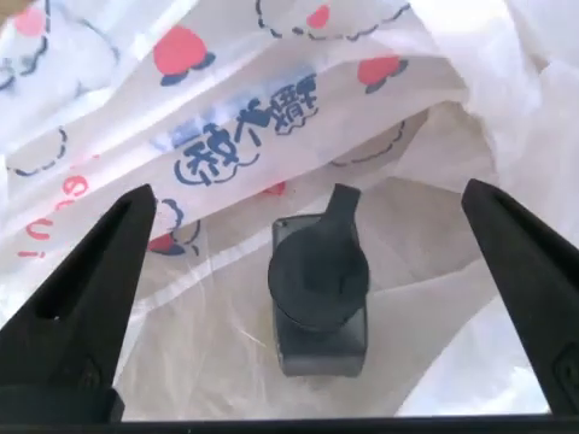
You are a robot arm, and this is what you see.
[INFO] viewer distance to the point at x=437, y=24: 180 mm
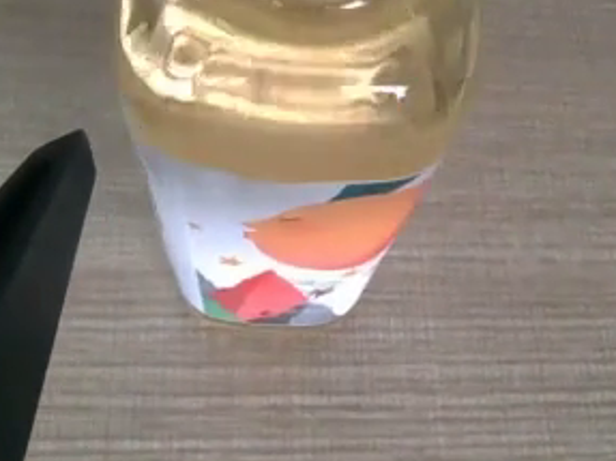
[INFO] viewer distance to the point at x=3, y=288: 85 mm
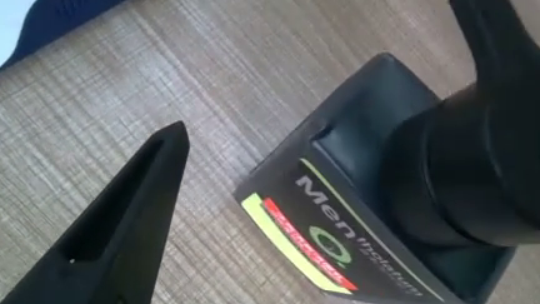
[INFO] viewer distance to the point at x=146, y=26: 187 mm
